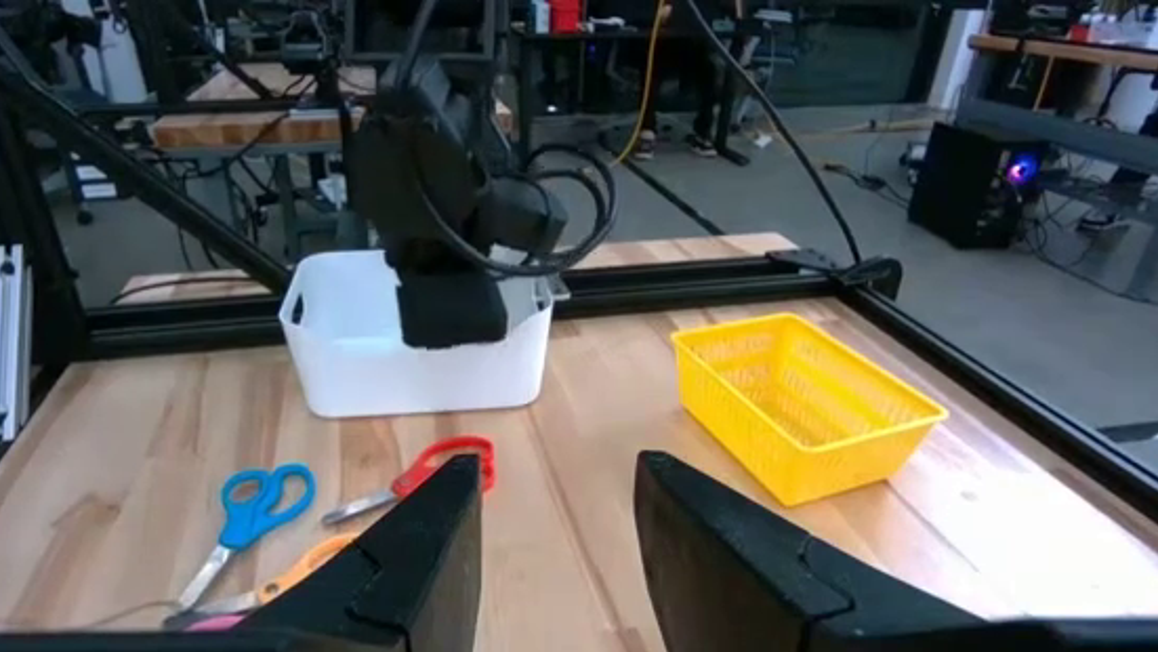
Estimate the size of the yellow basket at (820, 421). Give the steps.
Physical size ~ 17.0 cm
Opposite edges: (675, 335), (892, 475)
Apparent size = sqrt((892 - 675)**2 + (475 - 335)**2) = 258 px
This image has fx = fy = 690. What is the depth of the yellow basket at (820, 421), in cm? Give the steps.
Distance from the camera = focal length * physical size / apparent size = 690 * 17.0 / 258 = 45.5 cm
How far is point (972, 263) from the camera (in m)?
2.90
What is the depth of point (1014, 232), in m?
3.04
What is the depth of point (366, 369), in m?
0.48
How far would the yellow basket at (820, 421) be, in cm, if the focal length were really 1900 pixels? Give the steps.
Distance from the camera = focal length * physical size / apparent size = 1900 * 17.0 / 258 = 125.2 cm
